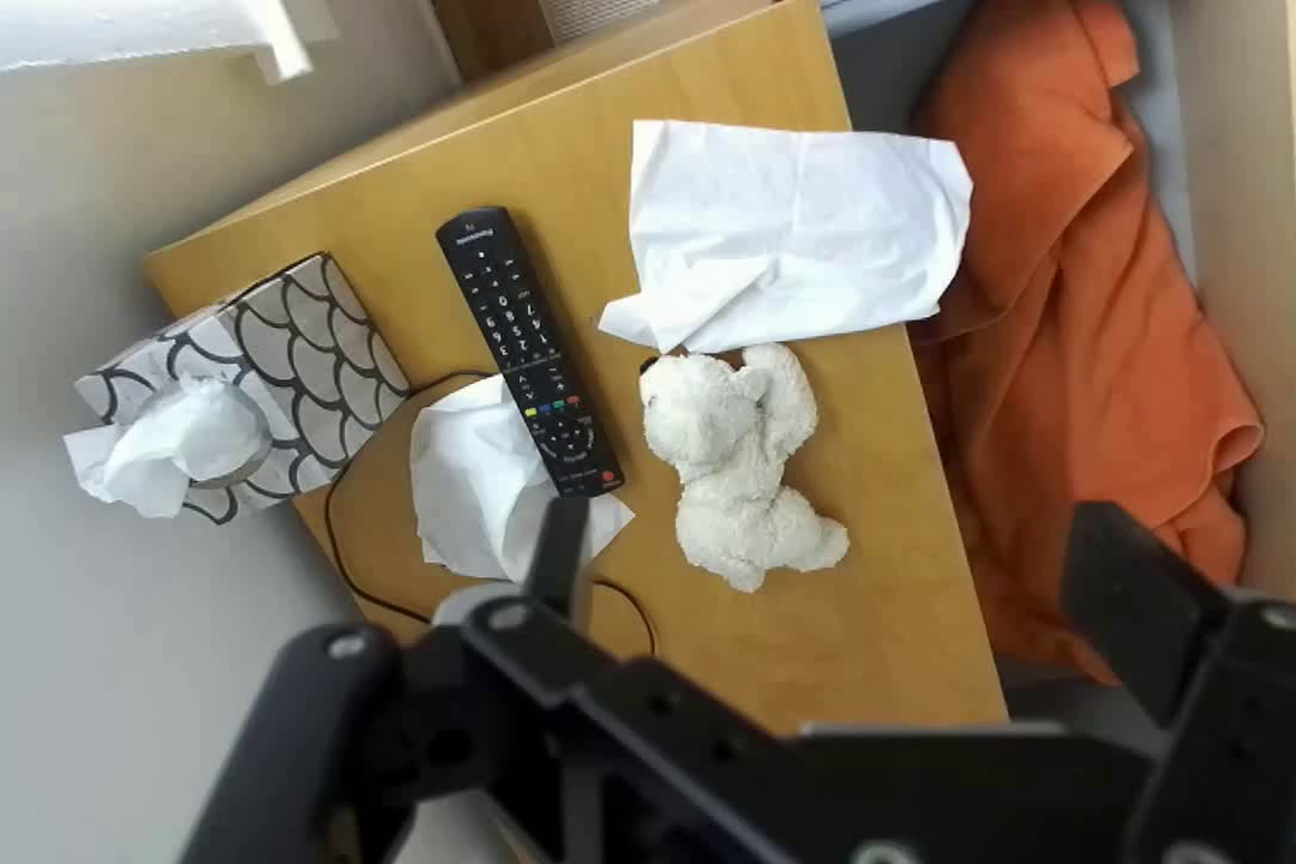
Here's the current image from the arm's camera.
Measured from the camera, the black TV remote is 54.9 centimeters away.
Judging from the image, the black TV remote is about 21.5 centimeters long.
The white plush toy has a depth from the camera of 54.2 centimeters.
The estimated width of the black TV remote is 4.7 centimeters.
